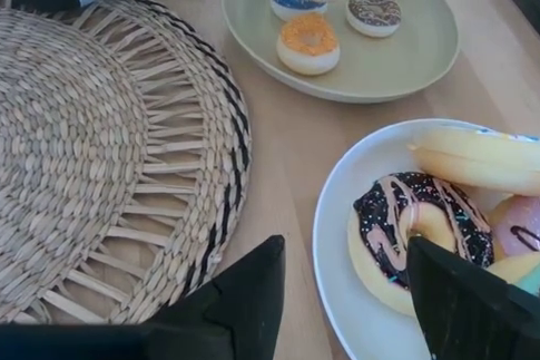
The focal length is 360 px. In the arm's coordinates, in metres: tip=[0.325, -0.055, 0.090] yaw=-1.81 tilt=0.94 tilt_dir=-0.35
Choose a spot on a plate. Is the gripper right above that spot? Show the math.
Plate: pixel (379, 334)
Where the gripper would land: (299, 333)
Gap right in the image ≈ 0.040 m
Gap up in the image ≈ -0.001 m
Image right, in the arm's axes = (cos(yaw), sin(yaw)) = (cos(-1.81), sin(-1.81)) = (-0.237, -0.972)
Image up, in the arm's axes = (-sin(yaw), cos(yaw)) = (0.972, -0.237)
Move = gap right * image right + gap up * image up = 0.040 * (-0.237, -0.972) + (-0.001) * (0.972, -0.237) = (-0.010, -0.039) m
Goal = tip + move = (0.325, -0.055) + (-0.010, -0.039) = (0.315, -0.094) m
Distance to move = sqrt((-0.010)^2 + (-0.039)^2) = 0.040 m
Lined up (within 0.02 m)? 0.040 >= 0.02, so no
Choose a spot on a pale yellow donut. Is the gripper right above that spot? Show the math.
Pale yellow donut: pixel (488, 159)
Where the gripper would land: (299, 333)
Gap right in the image ≈ 0.088 m
Gap up in the image ≈ 0.073 m
Image right, in the arm's axes = (cos(yaw), sin(yaw)) = (cos(-1.81), sin(-1.81)) = (-0.237, -0.972)
Image up, in the arm's axes = (-sin(yaw), cos(yaw)) = (0.972, -0.237)
Move = gap right * image right + gap up * image up = 0.088 * (-0.237, -0.972) + 0.073 * (0.972, -0.237) = (0.050, -0.103) m
Goal = tip + move = (0.325, -0.055) + (0.050, -0.103) = (0.375, -0.158) m
Distance to move = sqrt(0.050^2 + (-0.103)^2) = 0.114 m
Lined up (within 0.02 m)? 0.114 >= 0.02, so no
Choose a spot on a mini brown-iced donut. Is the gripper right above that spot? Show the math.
Mini brown-iced donut: pixel (413, 205)
Where the gripper would land: (299, 333)
Gap right in the image ≈ 0.059 m
Gap up in the image ≈ 0.063 m
Image right, in the arm's axes = (cos(yaw), sin(yaw)) = (cos(-1.81), sin(-1.81)) = (-0.237, -0.972)
Image up, in the arm's axes = (-sin(yaw), cos(yaw)) = (0.972, -0.237)
Move = gap right * image right + gap up * image up = 0.059 * (-0.237, -0.972) + 0.063 * (0.972, -0.237) = (0.047, -0.072) m
Goal = tip + move = (0.325, -0.055) + (0.047, -0.072) = (0.372, -0.127) m
Distance to move = sqrt(0.047^2 + (-0.072)^2) = 0.086 m
Lined up (within 0.02 m)? 0.086 >= 0.02, so no
